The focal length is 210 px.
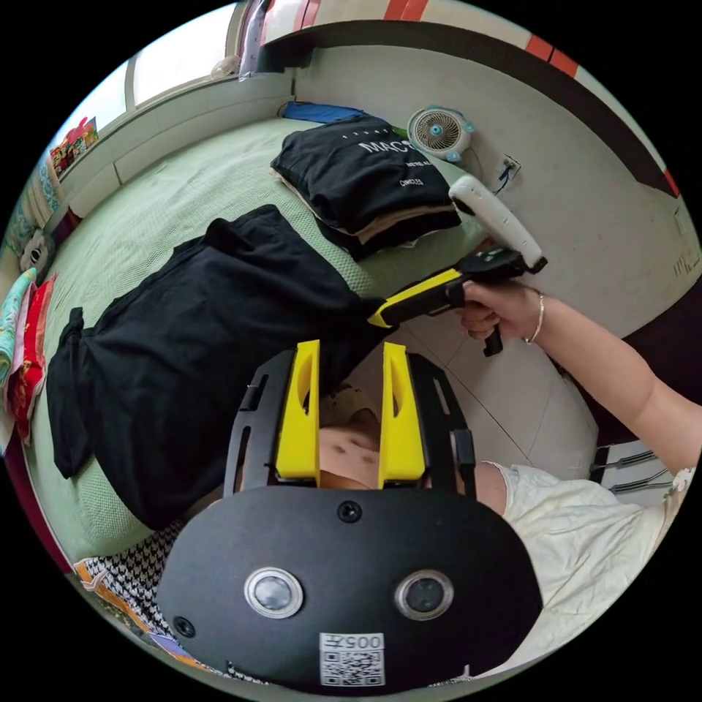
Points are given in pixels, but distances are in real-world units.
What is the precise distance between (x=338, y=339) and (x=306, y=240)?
190mm

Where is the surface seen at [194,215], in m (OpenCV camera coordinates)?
(-0.364, -0.325, 0.313)

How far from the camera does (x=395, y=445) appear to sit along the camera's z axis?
70mm

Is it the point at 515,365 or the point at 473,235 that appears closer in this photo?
the point at 473,235

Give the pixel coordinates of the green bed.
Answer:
(183,183)

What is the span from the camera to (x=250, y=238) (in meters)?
0.299

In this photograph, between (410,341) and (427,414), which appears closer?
(427,414)

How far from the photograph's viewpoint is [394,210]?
0.876ft

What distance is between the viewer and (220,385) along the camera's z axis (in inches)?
9.22

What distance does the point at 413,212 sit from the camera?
288 millimetres

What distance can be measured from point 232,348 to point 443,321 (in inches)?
35.22

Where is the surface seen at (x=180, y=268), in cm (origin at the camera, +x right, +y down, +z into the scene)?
(-30.9, -15.9, 26.4)

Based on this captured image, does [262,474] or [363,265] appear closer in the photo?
[262,474]

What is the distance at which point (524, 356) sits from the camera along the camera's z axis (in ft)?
3.010

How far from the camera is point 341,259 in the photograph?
1.032 feet

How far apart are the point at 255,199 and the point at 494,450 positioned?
1.212 meters

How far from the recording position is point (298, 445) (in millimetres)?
68

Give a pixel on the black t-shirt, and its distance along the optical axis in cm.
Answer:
[197, 342], 23.1 cm

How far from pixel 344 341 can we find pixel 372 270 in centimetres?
13.5
